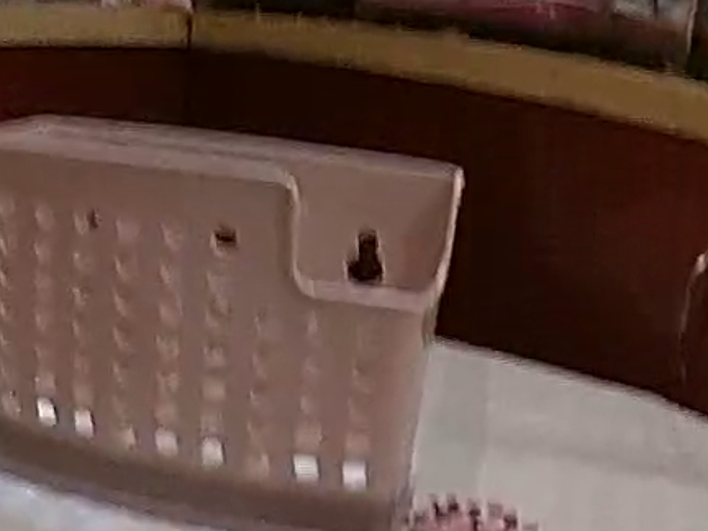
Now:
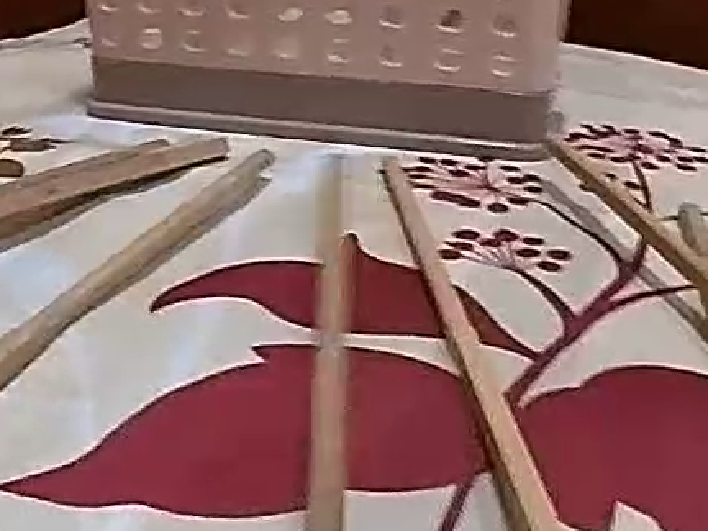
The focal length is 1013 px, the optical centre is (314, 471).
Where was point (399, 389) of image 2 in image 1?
out of view
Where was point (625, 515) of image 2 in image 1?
out of view
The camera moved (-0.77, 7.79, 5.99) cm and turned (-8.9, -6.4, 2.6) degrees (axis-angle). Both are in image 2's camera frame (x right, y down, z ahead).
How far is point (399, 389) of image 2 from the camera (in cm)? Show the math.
Same point in image 1: out of view, so can't triangulate
Depth: about 20.5 cm
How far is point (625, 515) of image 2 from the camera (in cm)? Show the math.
Same point in image 1: out of view, so can't triangulate
Depth: about 17.2 cm
